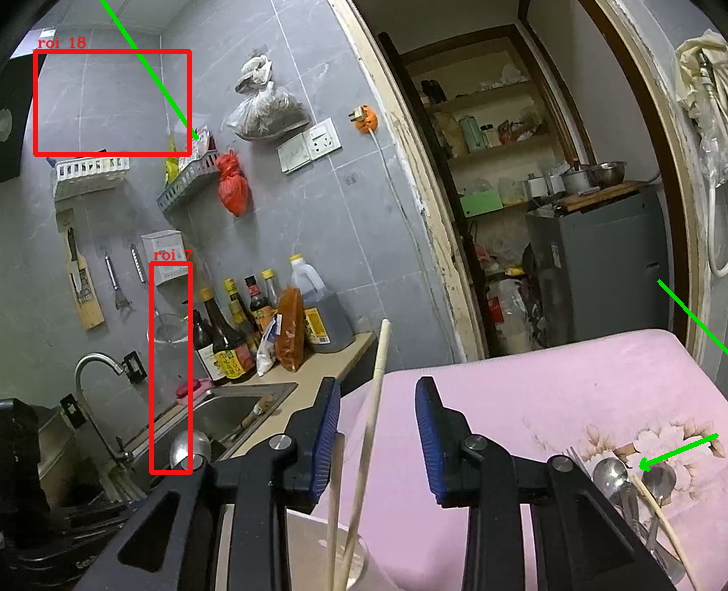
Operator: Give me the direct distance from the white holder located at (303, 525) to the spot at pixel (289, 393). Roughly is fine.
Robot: 456 mm
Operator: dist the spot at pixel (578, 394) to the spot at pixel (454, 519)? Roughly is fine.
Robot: 212 mm
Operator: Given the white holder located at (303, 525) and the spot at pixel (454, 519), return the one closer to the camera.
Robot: The white holder located at (303, 525)
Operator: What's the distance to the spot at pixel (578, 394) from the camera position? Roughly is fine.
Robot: 278 mm
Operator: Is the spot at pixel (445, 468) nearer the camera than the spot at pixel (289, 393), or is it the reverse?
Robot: The spot at pixel (445, 468)
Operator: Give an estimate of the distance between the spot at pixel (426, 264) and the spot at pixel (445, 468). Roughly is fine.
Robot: 622 mm
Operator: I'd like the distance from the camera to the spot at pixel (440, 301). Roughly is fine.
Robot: 683 mm
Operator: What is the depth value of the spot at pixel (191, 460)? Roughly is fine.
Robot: 66 mm
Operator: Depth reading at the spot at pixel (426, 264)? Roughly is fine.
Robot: 668 mm
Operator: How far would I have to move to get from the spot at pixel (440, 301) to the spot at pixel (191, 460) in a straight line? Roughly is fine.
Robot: 660 mm
